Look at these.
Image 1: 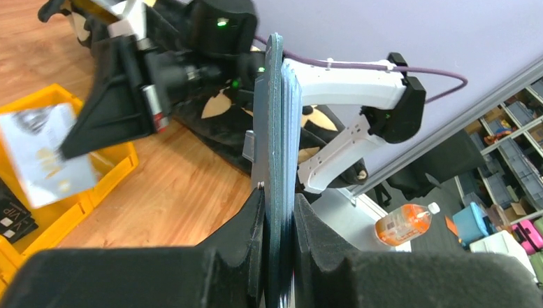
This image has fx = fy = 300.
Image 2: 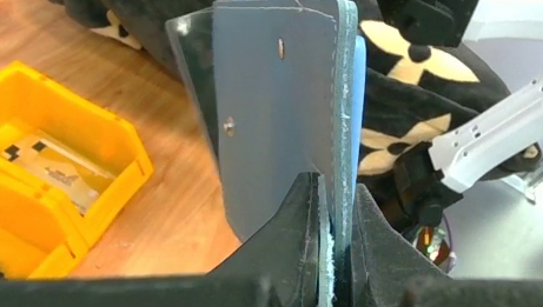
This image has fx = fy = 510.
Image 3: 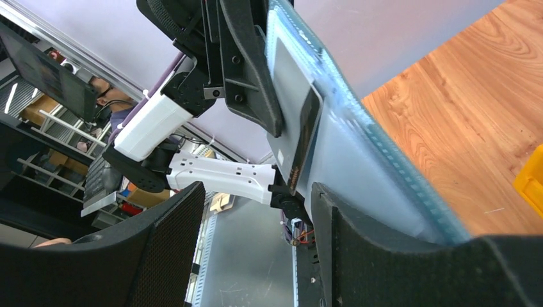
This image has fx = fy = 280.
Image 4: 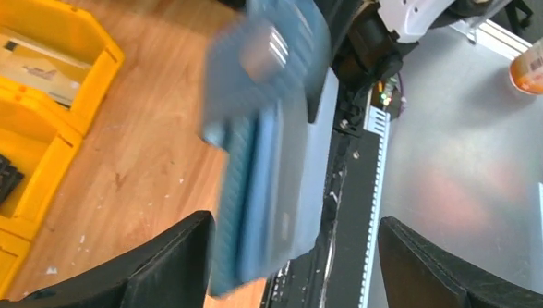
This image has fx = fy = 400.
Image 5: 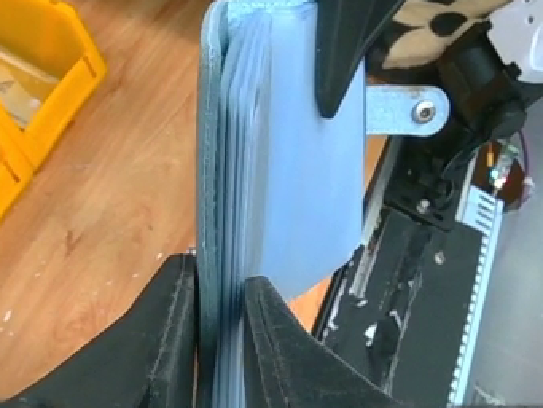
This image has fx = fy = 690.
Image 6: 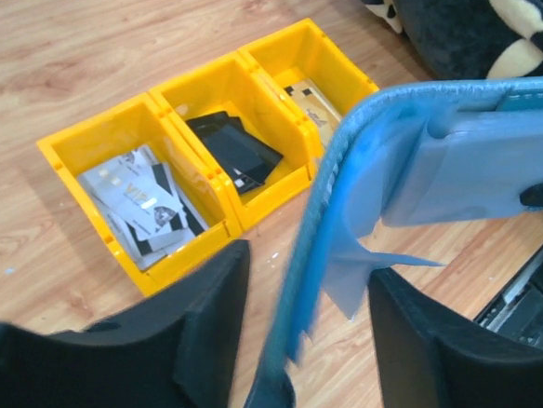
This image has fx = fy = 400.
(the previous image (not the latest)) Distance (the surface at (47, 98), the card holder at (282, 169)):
43.7 centimetres
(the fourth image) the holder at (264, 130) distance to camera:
11.8 centimetres
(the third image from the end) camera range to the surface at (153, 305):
8.9 centimetres
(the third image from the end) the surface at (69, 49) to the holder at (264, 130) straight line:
46.5 centimetres
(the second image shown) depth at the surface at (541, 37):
41.9 centimetres
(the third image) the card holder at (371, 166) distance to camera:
9.6 centimetres
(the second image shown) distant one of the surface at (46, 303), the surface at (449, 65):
the surface at (449, 65)
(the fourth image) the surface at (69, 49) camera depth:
49.7 centimetres
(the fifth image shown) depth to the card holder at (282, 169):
19.1 centimetres
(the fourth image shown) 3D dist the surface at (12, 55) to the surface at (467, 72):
75.1 centimetres
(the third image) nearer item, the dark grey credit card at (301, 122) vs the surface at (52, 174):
the dark grey credit card at (301, 122)
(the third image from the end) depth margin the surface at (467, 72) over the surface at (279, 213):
64.8 centimetres
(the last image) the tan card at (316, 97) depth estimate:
56.9 centimetres
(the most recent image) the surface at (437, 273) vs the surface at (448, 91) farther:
the surface at (437, 273)
